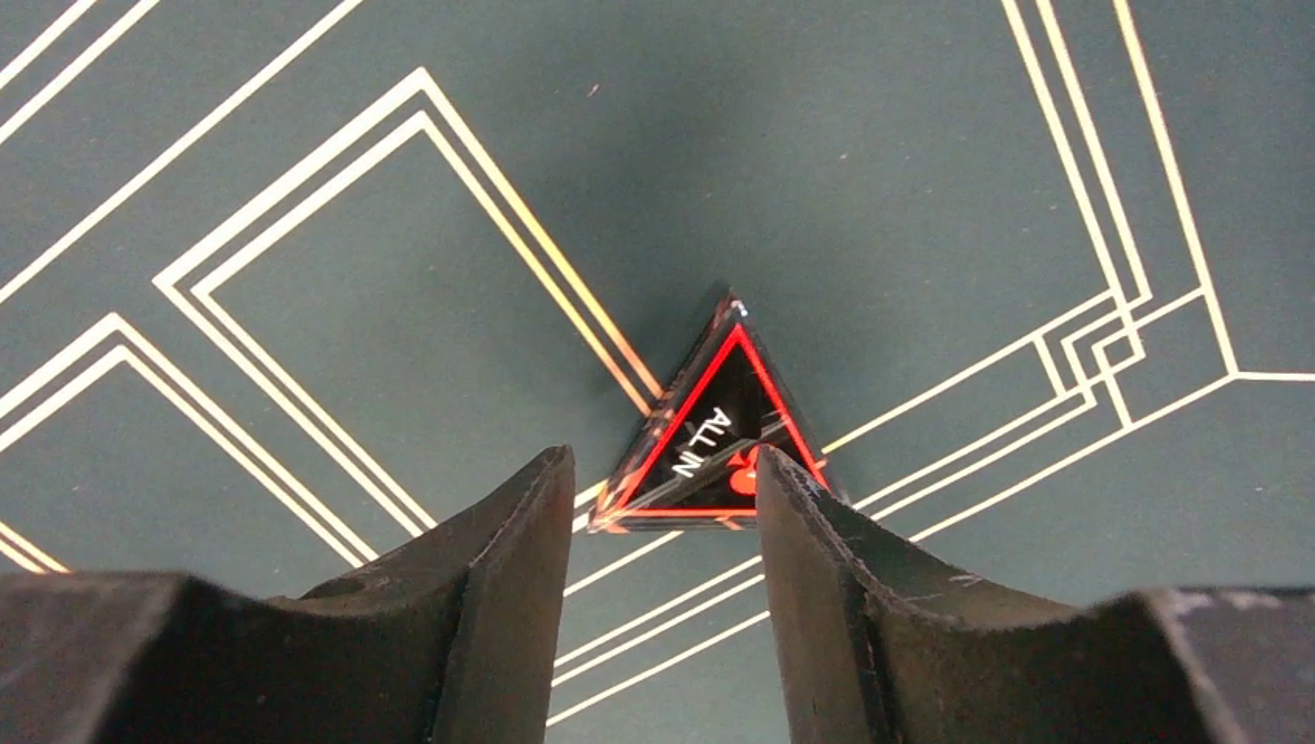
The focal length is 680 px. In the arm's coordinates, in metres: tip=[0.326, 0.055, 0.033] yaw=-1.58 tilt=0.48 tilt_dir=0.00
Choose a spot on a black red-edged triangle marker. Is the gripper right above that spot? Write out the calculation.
Black red-edged triangle marker: at (683, 487)
Spot straight below the gripper: (662, 464)
Gap right in the image ≈ 0.005 m
Gap up in the image ≈ -0.007 m
Image right, in the arm's axes = (cos(yaw), sin(yaw)) = (cos(-1.58), sin(-1.58)) = (-0.009, -1.000)
Image up, in the arm's axes = (-sin(yaw), cos(yaw)) = (1.000, -0.009)
Move = gap right * image right + gap up * image up = 0.005 * (-0.009, -1.000) + (-0.007) * (1.000, -0.009) = (-0.007, -0.005) m
New position = tip + move = (0.326, 0.055) + (-0.007, -0.005) = (0.319, 0.050) m
Distance to move = sqrt((-0.007)^2 + (-0.005)^2) = 0.009 m
Lined up (within 0.02 m)? 0.009 < 0.02, so yes
